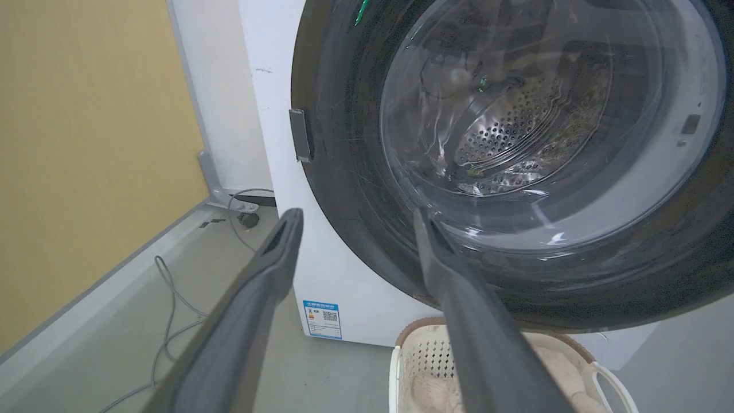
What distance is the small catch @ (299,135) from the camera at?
approximately 0.323 m

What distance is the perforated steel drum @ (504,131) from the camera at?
approximately 0.366 m

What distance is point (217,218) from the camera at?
approximately 1.070 m

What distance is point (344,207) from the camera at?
approximately 0.371 m

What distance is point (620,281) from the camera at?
approximately 0.339 m

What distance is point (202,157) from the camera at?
approximately 0.977 m

